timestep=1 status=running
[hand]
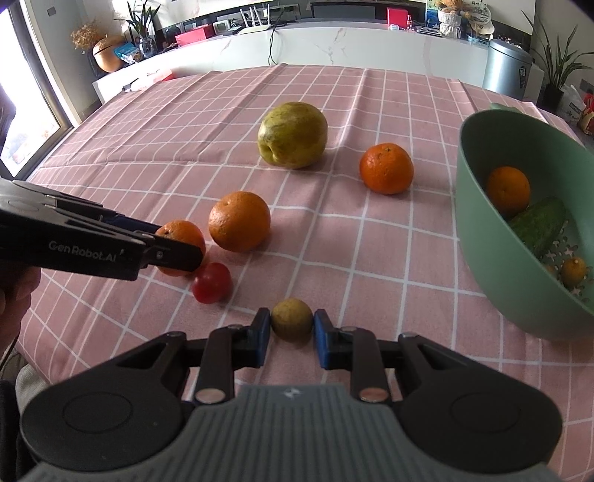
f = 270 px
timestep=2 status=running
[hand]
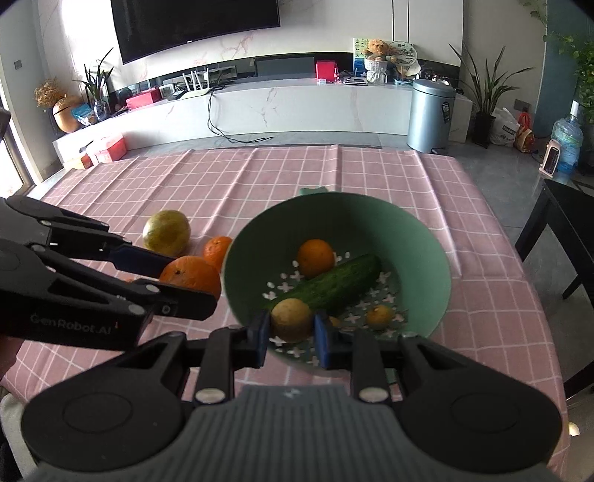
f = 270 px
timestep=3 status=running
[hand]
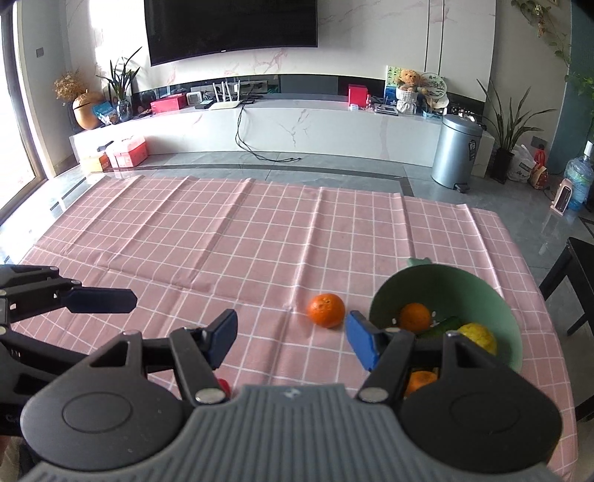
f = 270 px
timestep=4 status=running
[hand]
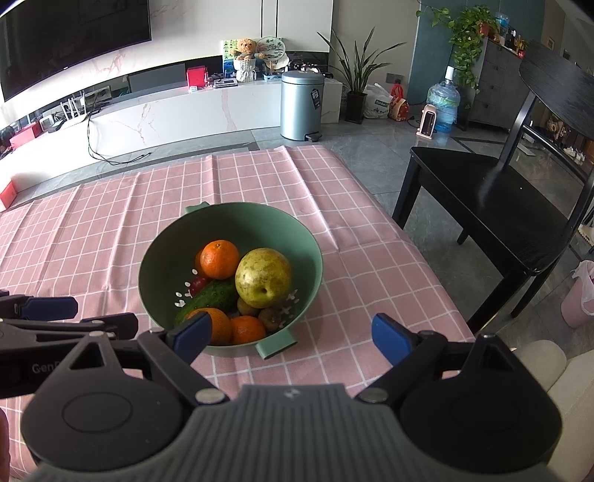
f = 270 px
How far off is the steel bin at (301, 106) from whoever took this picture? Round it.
1.42 m

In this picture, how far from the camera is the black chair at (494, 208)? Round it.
0.47 m

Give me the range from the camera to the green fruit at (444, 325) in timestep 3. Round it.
0.31 m

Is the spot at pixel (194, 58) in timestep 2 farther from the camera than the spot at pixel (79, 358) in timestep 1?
yes

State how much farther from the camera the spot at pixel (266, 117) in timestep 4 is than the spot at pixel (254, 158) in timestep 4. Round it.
1.06 m

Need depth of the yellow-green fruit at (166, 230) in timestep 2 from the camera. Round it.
0.33 m

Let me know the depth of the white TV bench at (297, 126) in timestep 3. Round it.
1.62 m

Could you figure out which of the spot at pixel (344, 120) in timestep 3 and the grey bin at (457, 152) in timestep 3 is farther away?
the spot at pixel (344, 120) in timestep 3

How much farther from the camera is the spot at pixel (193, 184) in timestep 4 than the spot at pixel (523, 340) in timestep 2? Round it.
0.30 m

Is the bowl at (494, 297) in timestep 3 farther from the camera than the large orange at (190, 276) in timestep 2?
yes

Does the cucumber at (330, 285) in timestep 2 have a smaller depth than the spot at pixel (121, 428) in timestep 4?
no

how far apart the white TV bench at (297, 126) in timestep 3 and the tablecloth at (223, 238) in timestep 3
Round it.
1.36 m

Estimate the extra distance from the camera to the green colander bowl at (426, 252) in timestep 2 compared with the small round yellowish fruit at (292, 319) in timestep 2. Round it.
0.11 m

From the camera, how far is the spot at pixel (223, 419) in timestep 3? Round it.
0.05 m

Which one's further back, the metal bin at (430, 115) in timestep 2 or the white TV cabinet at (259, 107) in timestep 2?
the white TV cabinet

